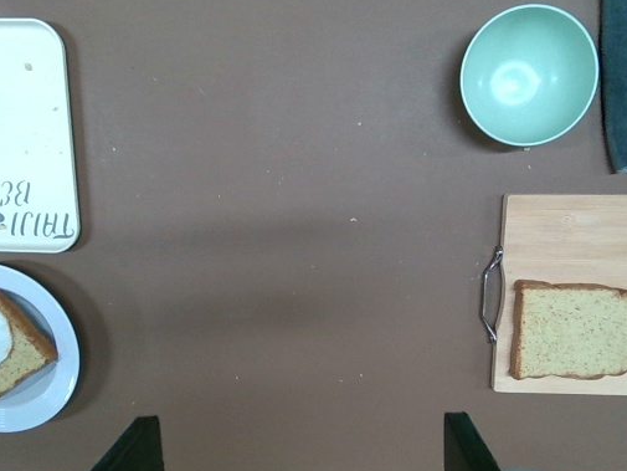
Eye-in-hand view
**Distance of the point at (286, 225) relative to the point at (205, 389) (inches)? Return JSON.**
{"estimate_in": 9.3}

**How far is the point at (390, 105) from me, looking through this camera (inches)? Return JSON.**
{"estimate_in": 20.9}

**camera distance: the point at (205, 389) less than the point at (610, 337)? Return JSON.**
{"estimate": false}

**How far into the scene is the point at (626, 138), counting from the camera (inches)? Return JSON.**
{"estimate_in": 19.9}

